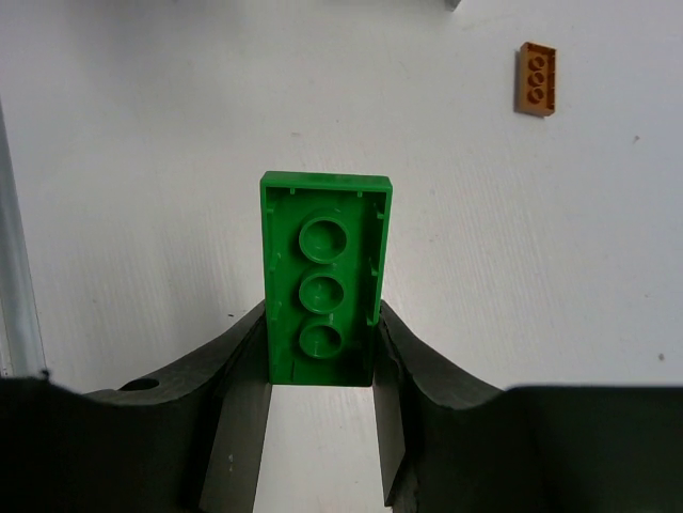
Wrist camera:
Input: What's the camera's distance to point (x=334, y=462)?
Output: 12.0 in from the camera.
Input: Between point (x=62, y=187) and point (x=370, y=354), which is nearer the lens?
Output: That's point (x=370, y=354).
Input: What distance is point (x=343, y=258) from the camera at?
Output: Around 4.5 in.
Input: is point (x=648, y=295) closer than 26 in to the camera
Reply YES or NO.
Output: YES
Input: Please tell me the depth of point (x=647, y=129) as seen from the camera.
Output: Maybe 16.0 in.
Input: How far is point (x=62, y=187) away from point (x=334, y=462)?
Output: About 11.0 in, straight-line.
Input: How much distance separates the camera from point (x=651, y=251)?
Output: It's 15.2 in away.
